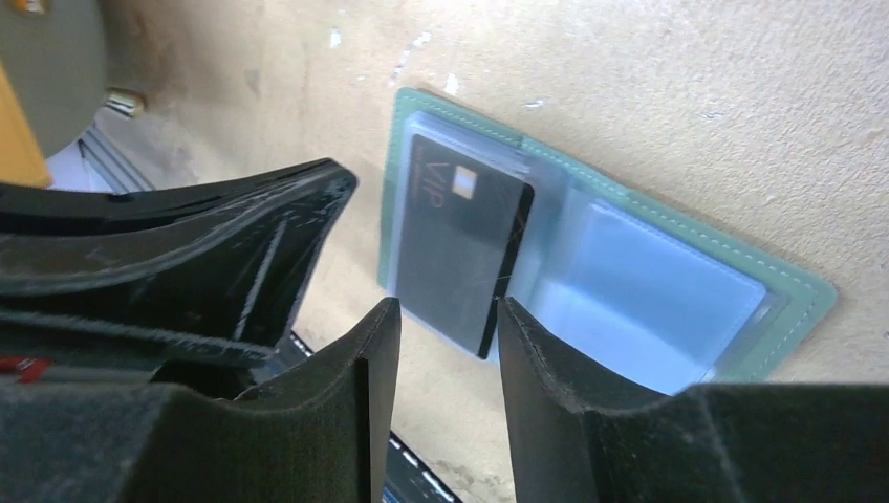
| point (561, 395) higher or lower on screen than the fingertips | lower |
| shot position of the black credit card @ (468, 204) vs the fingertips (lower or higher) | higher |
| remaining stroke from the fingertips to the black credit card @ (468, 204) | 4 cm |
